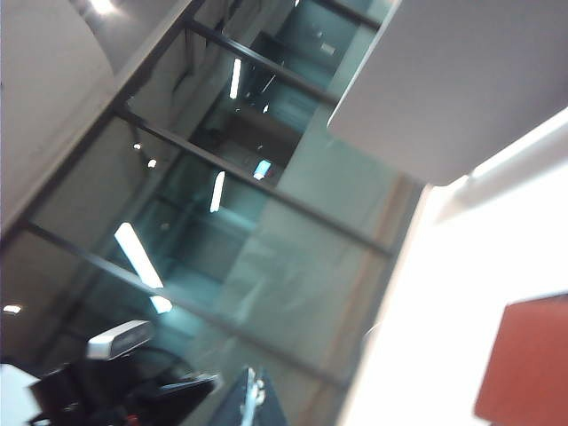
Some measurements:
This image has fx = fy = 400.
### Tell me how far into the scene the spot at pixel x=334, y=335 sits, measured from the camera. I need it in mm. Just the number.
2804

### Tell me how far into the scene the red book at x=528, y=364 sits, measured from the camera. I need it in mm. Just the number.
439

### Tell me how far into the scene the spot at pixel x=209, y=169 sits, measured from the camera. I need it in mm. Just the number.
3232

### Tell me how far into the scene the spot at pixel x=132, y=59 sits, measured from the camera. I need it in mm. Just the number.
3026

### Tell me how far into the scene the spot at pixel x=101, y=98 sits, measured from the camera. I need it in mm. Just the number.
2868

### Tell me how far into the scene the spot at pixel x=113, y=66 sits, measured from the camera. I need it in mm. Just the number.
2863

